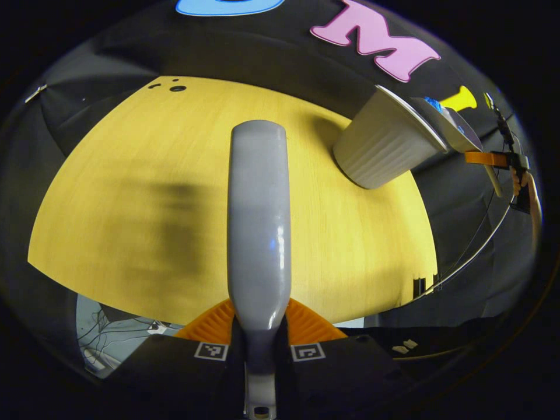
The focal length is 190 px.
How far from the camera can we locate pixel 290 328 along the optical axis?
85 mm

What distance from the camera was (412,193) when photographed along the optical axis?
1.926 ft

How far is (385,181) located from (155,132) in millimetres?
546

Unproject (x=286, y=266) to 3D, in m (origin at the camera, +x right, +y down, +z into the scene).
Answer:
(0.004, 0.036, 0.100)

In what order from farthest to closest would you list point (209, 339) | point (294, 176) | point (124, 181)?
1. point (294, 176)
2. point (124, 181)
3. point (209, 339)

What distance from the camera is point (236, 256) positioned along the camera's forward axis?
0.097 m

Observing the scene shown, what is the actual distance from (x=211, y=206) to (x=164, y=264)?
0.126 m

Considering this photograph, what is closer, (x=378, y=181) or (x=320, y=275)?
(x=320, y=275)

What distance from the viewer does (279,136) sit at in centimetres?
11.8

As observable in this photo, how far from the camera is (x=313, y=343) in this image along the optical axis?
0.214ft

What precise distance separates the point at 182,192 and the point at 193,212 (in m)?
0.043

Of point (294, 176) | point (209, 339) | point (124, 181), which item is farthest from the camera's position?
point (294, 176)

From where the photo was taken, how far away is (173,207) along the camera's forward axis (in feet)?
0.839

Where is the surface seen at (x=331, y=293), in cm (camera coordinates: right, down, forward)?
(9.5, 16.5, 29.2)

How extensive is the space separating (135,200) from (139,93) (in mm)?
443

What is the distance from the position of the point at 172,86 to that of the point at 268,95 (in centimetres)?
32.0

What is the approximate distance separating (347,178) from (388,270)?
0.910 ft

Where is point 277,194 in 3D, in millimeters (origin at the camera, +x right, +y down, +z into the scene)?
(-1, -10, 106)

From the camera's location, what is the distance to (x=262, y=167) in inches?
4.25

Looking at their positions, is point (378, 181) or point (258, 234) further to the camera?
point (378, 181)

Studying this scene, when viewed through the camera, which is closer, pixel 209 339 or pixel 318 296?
pixel 209 339

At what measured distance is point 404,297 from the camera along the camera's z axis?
35.8 cm

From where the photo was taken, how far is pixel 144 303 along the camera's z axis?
0.582ft
